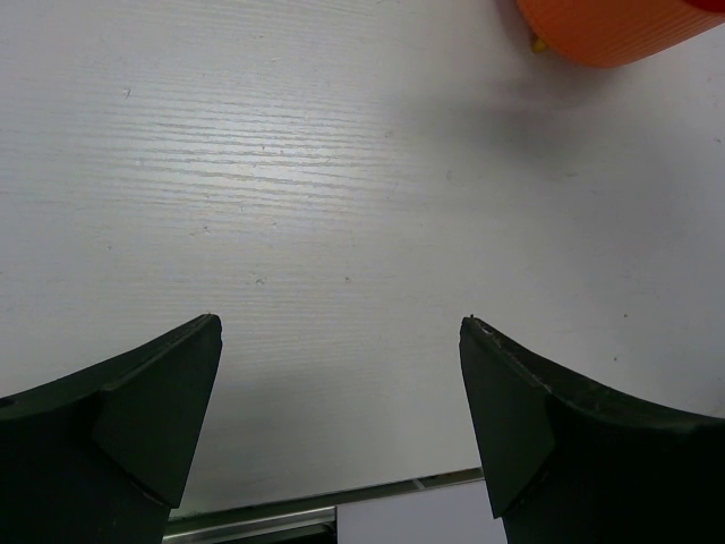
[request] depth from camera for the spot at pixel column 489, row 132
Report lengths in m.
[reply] 0.304 m
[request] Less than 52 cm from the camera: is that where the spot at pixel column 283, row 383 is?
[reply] yep
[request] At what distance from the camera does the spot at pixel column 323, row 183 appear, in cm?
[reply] 26.9 cm
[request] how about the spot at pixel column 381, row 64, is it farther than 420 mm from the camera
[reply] nope
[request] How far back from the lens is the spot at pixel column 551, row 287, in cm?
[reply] 32.4 cm
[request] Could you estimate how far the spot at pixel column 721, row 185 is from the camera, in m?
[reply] 0.376 m
